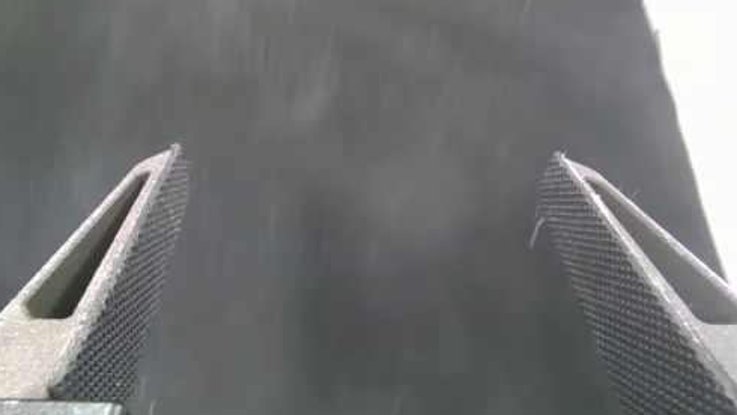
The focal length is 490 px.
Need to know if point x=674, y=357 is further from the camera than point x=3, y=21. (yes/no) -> no
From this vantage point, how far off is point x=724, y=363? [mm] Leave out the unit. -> 80
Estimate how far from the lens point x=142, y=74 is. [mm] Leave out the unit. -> 234
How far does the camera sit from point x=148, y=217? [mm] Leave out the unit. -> 100
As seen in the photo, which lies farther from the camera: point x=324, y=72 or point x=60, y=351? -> point x=324, y=72
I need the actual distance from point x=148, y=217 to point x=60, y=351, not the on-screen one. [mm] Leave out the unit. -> 34
